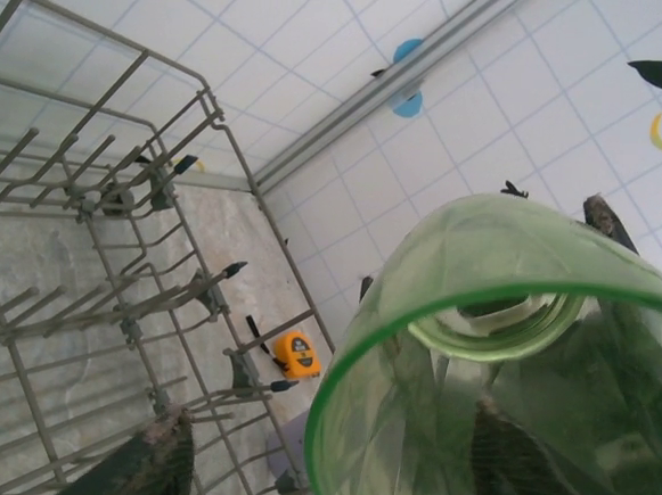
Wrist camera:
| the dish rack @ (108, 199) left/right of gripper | left |
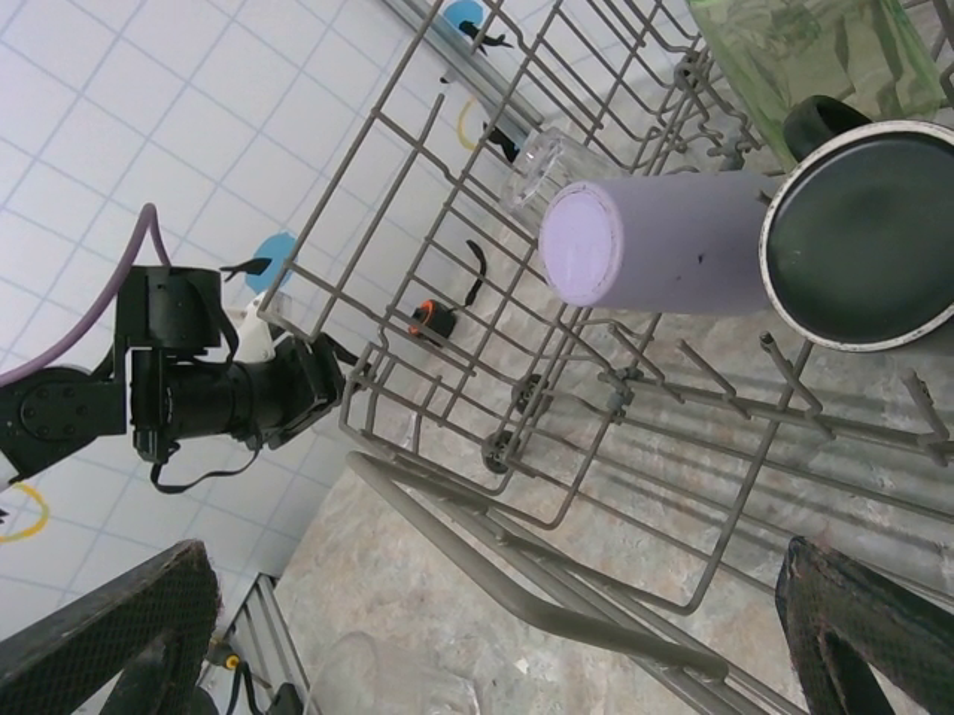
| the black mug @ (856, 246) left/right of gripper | right |
